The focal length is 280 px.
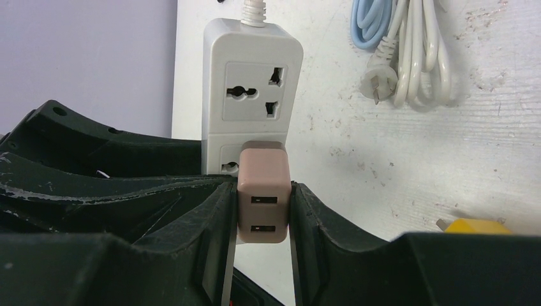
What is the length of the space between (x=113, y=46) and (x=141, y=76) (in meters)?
0.080

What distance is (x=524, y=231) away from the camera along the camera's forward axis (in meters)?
0.202

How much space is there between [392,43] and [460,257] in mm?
266

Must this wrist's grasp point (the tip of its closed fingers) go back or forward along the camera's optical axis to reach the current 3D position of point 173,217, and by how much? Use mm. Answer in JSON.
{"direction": "forward", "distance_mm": 20}

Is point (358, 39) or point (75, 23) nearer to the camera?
point (358, 39)

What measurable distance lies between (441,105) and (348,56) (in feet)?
0.373

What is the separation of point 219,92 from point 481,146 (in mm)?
213

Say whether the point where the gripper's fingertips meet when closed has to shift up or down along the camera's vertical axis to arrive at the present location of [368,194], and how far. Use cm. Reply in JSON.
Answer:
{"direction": "down", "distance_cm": 2.6}

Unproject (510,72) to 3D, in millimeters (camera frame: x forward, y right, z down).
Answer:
(207, 183, -60)

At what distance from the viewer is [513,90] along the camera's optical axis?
206mm

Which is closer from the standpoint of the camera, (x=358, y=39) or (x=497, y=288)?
(x=497, y=288)

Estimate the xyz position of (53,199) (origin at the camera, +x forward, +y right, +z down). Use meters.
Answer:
(0.128, -0.101, 0.022)

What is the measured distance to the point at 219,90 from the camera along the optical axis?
14.3cm

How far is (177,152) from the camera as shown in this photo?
194mm

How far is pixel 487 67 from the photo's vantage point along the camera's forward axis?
0.216 m

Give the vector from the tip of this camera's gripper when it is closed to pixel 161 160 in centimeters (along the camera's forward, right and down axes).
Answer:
(4.4, -7.2, -1.2)

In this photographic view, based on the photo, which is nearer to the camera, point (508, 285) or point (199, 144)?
point (508, 285)

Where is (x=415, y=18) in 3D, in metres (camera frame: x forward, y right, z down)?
(0.230, 0.123, -0.113)

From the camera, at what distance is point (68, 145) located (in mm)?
172

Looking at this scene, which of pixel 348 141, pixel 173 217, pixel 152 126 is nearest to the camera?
pixel 173 217

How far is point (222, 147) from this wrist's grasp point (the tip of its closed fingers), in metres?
0.035

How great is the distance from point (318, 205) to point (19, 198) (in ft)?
0.431

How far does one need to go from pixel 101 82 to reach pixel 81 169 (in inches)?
19.50

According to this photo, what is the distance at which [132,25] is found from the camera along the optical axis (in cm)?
60.6

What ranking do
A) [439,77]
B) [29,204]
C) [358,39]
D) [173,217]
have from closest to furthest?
[29,204]
[173,217]
[439,77]
[358,39]

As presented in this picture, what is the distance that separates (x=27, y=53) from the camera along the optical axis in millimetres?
500

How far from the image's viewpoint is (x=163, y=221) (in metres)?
0.167
